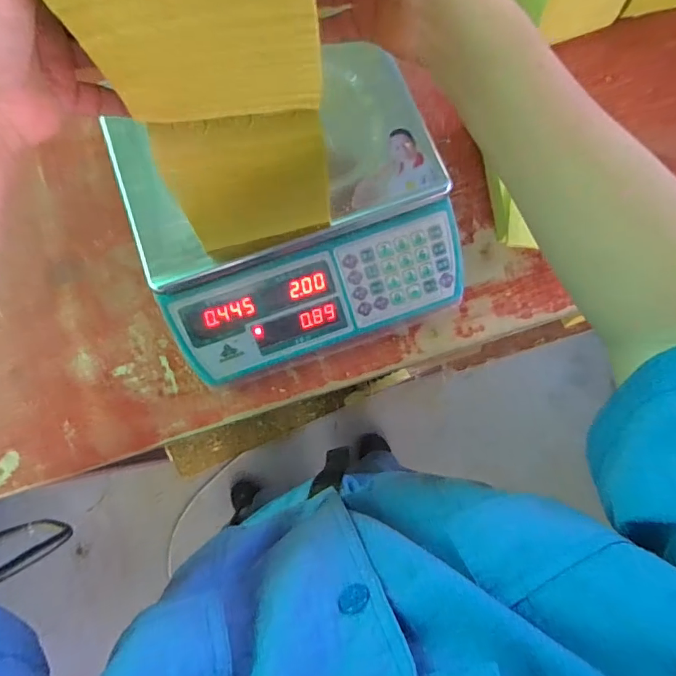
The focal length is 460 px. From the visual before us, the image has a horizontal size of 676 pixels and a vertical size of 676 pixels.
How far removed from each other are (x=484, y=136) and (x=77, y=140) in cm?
49.2

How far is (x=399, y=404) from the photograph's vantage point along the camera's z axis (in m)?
1.34

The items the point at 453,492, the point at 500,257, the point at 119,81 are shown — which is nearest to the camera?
the point at 119,81

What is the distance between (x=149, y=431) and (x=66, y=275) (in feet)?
0.68

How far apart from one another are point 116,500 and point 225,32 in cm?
137.8

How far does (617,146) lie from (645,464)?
0.17 metres

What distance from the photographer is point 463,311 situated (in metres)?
0.51

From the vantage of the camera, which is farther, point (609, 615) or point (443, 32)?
point (443, 32)

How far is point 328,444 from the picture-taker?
1313mm

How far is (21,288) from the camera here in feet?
1.77

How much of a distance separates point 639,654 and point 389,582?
0.363 feet

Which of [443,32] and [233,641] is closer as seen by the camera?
[233,641]

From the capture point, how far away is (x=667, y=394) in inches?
9.23

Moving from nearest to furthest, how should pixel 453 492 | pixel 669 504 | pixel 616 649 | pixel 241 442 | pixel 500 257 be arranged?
1. pixel 616 649
2. pixel 669 504
3. pixel 453 492
4. pixel 500 257
5. pixel 241 442

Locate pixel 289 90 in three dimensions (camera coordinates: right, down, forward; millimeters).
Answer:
(-29, -150, 277)

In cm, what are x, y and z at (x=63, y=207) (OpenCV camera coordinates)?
(-32.1, -15.4, 54.8)

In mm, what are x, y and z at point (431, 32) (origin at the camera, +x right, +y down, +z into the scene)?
(54, -177, 261)

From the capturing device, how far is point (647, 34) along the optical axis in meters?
0.56

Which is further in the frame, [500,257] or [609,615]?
[500,257]

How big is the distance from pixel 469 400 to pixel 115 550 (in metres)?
1.08

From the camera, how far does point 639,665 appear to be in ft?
0.56

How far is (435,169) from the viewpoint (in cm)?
43.3

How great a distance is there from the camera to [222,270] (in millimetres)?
441
